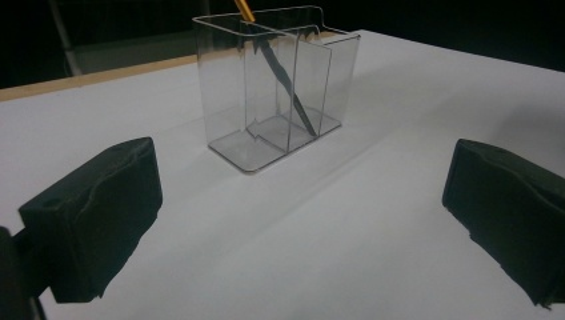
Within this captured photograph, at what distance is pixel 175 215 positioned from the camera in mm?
185

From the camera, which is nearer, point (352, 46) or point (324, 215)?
point (324, 215)

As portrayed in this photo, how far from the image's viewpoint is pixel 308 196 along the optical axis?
20.6 cm

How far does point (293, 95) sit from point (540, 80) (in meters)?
0.47

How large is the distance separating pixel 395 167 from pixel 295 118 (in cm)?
9.4

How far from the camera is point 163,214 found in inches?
7.29

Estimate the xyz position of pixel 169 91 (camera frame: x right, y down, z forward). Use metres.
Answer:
(-0.136, -0.083, 0.347)

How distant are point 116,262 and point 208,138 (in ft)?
0.62

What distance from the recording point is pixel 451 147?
0.27 metres

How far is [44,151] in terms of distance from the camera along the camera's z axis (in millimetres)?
235

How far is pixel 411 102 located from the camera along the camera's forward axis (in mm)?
357

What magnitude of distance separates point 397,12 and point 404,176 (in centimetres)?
81.9

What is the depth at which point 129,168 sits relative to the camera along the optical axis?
0.07 metres

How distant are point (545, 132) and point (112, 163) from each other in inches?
15.86

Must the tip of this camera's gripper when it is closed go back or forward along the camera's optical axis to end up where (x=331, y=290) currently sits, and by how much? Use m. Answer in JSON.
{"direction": "forward", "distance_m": 0.040}

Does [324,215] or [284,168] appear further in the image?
[284,168]

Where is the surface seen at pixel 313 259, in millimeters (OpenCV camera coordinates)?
(18, 56, 163)

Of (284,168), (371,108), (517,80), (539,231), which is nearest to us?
(539,231)

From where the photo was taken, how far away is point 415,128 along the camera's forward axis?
11.84 inches

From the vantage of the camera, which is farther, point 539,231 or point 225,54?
point 225,54

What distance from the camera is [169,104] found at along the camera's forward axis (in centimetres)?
31.7

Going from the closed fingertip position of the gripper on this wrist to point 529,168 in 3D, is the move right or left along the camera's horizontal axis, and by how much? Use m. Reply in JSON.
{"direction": "right", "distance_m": 0.050}

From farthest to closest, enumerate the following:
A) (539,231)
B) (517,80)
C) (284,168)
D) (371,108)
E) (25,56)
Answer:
(25,56), (517,80), (371,108), (284,168), (539,231)

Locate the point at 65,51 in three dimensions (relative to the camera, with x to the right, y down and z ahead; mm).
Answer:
(-1015, -510, 1343)

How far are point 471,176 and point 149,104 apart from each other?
0.32m

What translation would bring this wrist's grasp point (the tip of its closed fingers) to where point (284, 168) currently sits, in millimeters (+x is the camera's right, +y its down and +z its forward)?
(-3, 11, 124)

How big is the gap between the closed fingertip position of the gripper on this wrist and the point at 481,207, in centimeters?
6.0
